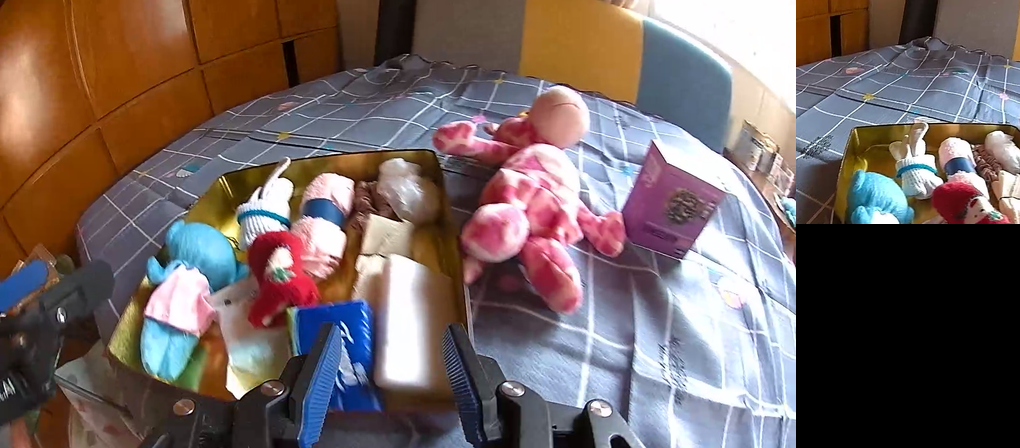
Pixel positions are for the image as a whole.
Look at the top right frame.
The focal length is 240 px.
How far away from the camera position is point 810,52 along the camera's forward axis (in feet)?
3.388

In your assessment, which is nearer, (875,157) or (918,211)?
(918,211)

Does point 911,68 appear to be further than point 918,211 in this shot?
Yes

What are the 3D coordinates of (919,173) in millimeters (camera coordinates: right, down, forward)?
(14, 74, 281)

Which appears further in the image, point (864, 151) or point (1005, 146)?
point (864, 151)

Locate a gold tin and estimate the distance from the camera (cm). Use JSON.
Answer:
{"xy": [841, 194], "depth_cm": 24.7}

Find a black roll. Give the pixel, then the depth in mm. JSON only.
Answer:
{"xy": [921, 0], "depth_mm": 1119}

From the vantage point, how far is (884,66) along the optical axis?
77.7cm

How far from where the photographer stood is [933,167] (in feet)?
0.987

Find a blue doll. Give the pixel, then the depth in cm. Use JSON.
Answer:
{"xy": [874, 213], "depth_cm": 21.2}

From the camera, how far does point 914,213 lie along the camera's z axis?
27.6cm

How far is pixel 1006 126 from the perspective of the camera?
14.91 inches

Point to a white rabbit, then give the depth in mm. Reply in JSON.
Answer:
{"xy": [913, 167], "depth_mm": 286}

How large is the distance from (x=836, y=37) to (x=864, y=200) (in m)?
1.123

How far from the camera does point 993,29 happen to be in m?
0.967

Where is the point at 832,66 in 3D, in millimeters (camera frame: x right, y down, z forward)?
(-251, -161, 773)

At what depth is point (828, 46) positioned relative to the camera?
1.144 meters

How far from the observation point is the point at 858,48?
138.9cm

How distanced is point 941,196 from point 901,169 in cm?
6.6

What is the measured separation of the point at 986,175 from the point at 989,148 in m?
0.054

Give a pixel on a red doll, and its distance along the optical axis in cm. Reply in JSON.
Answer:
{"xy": [968, 213], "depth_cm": 22.0}

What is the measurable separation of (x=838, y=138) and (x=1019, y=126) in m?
0.382
